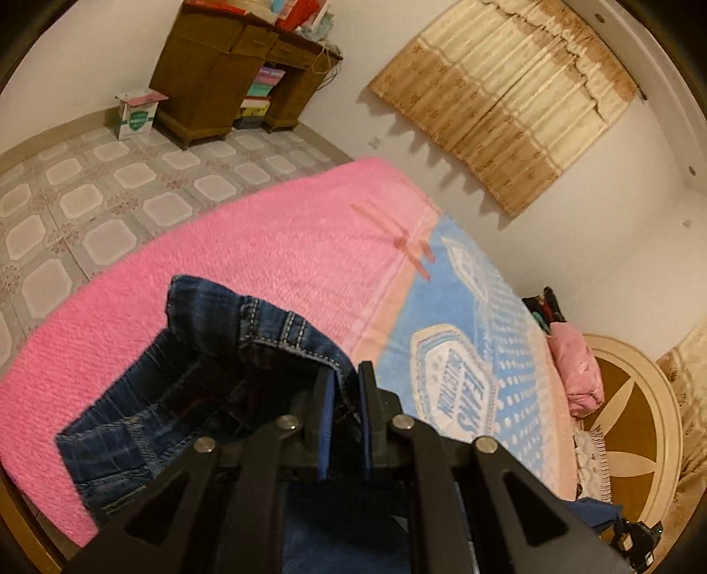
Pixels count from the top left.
The range from the camera to the spot at pixel 529,171 is 58.8 inches.
The spot at pixel 555,342 and the spot at pixel 468,382 are 49.5 inches apart.
Measured from the camera, the spot at pixel 113,330 is 8.3 inches away.
Between the spot at pixel 560,304 and the spot at pixel 555,342, the one that lies farther from the camera is the spot at pixel 560,304.
The distance between the lens and the spot at pixel 363,208 is 25.6 inches.
The Euclidean distance from the spot at pixel 363,208 to the spot at pixel 113,330 measures 23.3 inches.
Going straight from the spot at pixel 529,171 to the spot at pixel 560,304 covers 49.6 inches.
The spot at pixel 468,382 appears at a camera distance of 22.3 inches.
